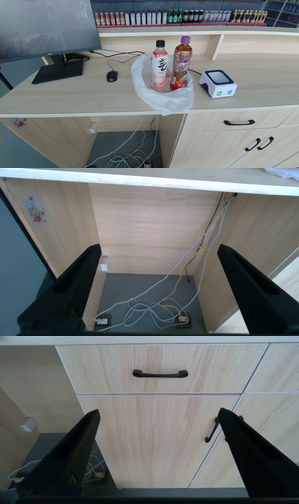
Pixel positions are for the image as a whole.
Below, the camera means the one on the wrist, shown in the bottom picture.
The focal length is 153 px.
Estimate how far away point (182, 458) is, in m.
0.732
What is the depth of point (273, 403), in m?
0.489
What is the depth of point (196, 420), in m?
0.515
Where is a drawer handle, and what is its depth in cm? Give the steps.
Location: (160, 373)
Edges: (132, 373), (188, 374)
Apparent size = sqrt((188 - 132)^2 + (374 - 373)^2) = 56 px
Actual size: about 13.1 cm
Distance from the camera = focal length * actual size / apparent size = 153 * 13.1 / 56 = 35.8 cm
